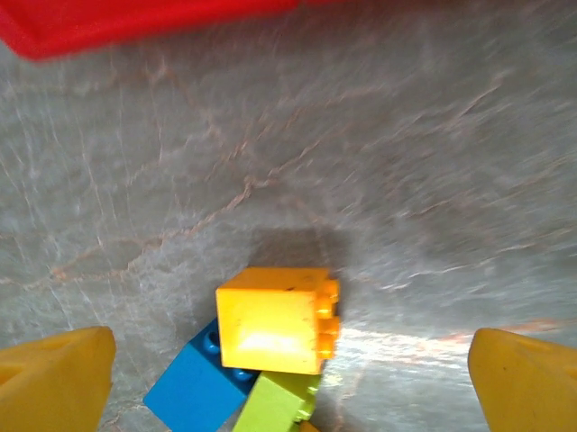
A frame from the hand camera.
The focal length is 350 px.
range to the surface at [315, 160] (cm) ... 15.0
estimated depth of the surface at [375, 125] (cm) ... 14.2
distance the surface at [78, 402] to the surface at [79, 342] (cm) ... 1.3
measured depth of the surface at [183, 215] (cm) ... 16.9
